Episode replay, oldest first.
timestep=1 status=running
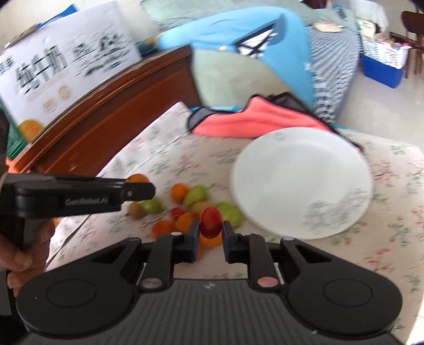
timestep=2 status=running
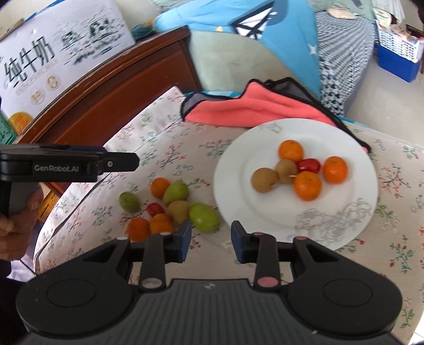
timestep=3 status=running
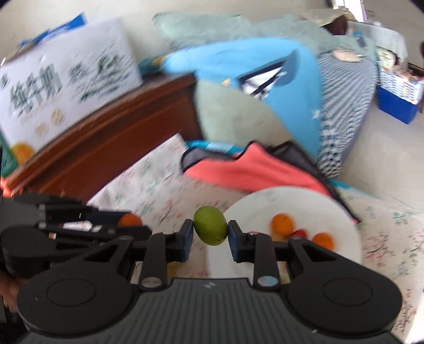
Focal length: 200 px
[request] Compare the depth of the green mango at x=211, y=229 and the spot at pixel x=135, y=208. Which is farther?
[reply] The spot at pixel x=135, y=208 is further.
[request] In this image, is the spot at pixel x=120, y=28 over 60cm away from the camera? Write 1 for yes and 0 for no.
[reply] 0
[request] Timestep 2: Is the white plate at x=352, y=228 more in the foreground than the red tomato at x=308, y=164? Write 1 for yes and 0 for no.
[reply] 1
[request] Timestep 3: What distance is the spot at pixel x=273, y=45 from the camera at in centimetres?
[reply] About 26.2cm from the camera.
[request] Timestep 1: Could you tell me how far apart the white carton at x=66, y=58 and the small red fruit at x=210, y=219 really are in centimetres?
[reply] About 41.8cm apart.
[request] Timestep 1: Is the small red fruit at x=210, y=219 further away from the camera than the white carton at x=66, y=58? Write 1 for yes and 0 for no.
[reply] 0
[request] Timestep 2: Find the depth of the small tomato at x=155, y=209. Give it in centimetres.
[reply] The camera is 24.3cm from the small tomato at x=155, y=209.
